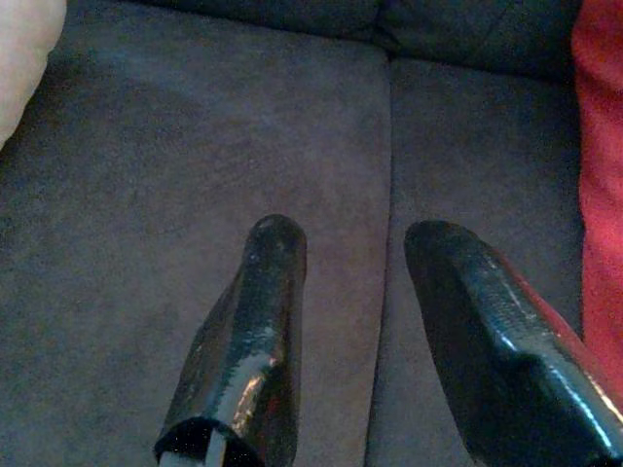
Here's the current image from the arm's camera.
* **estimated depth of pixel [466, 128]:** 38.7 centimeters.
* **pixel [234, 98] camera depth:** 35.2 centimeters.
* **pixel [277, 81] camera range:** 37.6 centimeters.
* **pixel [31, 70] distance from viewpoint:** 29.4 centimeters.
* **pixel [402, 190] distance to camera:** 34.0 centimeters.
* **pixel [154, 231] observed depth:** 27.3 centimeters.
* **distance camera to pixel [192, 196]:** 29.1 centimeters.
